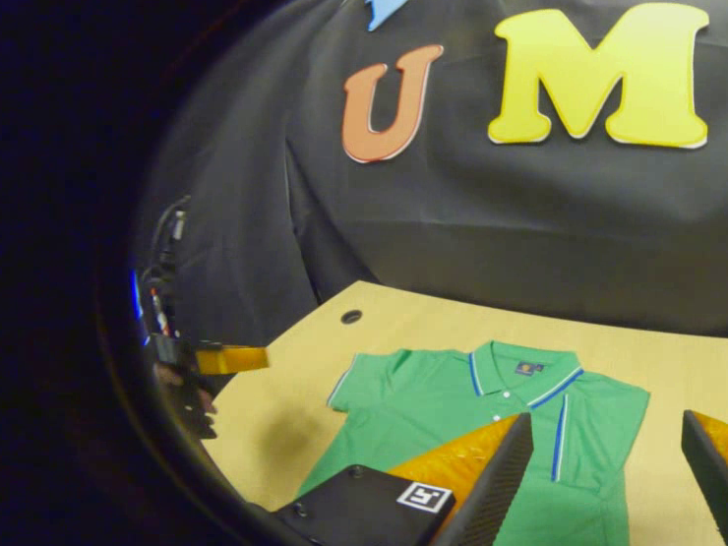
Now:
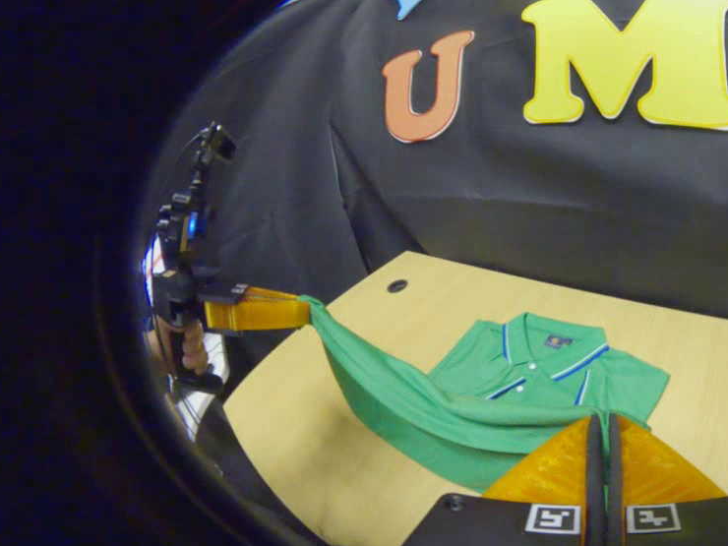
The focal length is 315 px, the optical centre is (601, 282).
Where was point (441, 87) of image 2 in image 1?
[403, 103]
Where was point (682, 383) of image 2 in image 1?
[662, 399]
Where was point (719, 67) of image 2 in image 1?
[687, 85]
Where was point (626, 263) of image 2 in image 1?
[590, 285]
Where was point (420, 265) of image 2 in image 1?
[374, 295]
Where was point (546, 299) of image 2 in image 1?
[511, 326]
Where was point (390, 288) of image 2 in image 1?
[343, 319]
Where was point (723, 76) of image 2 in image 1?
[690, 94]
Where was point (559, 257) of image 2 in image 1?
[520, 282]
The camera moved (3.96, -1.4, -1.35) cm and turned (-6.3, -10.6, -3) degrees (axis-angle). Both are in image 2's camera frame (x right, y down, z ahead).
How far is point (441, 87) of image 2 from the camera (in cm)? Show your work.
In image 1: (403, 103)
Lens distortion: too large to triangulate
Depth ≈ 44.2 cm
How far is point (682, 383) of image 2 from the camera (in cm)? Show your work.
In image 1: (662, 399)
Lens distortion: too large to triangulate
Depth ≈ 41.5 cm
